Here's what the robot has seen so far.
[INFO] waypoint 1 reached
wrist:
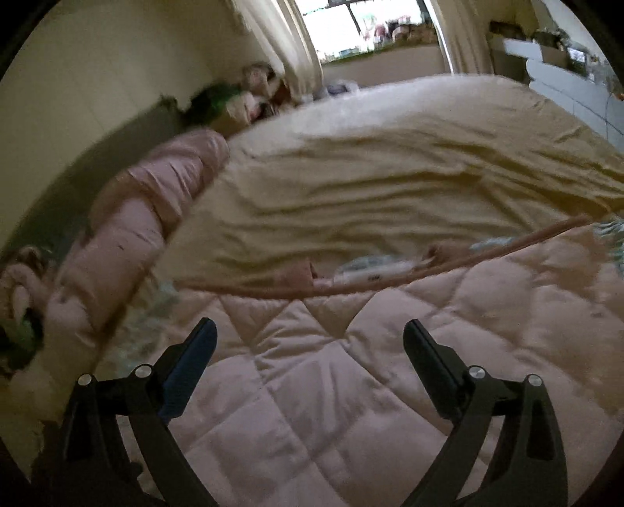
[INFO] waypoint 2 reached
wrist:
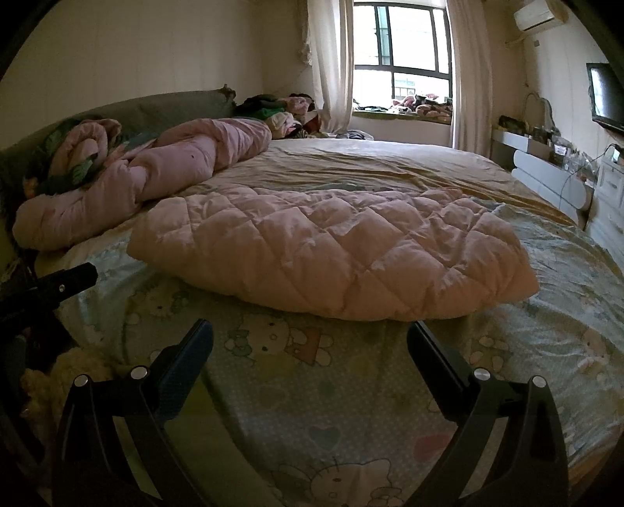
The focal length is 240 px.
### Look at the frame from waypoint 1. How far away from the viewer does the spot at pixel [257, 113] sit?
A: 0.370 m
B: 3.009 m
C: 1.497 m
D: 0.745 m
C

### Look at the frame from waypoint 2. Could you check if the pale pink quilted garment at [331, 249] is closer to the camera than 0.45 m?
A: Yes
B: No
A

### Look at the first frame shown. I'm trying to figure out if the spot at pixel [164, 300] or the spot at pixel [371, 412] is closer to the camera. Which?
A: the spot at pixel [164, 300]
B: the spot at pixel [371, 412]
B

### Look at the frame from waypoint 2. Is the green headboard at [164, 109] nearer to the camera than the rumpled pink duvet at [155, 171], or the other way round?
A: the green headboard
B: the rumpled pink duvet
B

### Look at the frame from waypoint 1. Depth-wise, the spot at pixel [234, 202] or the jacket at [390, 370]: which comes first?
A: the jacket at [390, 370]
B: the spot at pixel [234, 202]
A

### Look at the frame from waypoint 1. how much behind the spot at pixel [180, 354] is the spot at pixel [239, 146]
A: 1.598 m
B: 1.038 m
B

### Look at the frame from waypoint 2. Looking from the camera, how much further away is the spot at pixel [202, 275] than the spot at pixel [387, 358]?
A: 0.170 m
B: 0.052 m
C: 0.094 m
B

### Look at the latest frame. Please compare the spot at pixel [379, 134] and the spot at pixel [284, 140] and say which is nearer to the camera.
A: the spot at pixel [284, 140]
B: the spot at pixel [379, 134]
A

